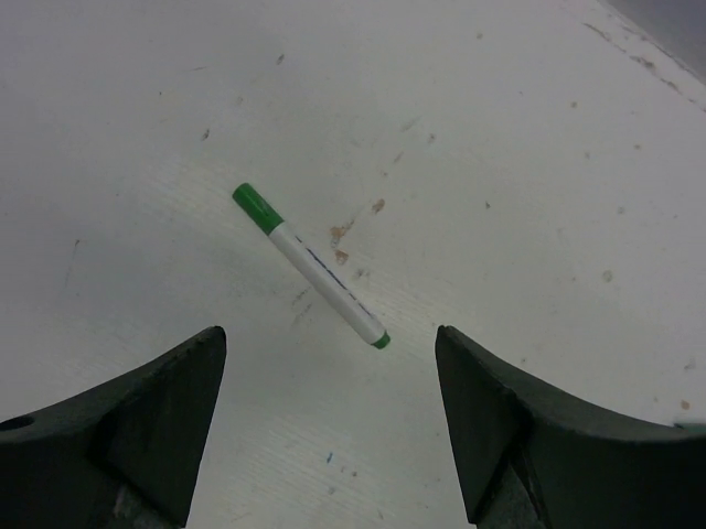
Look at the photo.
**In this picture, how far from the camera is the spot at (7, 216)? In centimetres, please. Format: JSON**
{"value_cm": 22.4}

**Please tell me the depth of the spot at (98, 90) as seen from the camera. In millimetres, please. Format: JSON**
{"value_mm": 233}

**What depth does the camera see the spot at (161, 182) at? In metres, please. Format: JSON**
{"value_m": 0.238}

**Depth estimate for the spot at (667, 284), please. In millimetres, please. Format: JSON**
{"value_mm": 296}

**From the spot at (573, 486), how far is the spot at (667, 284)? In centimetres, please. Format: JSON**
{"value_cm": 29.8}

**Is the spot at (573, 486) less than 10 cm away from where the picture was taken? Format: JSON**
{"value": true}

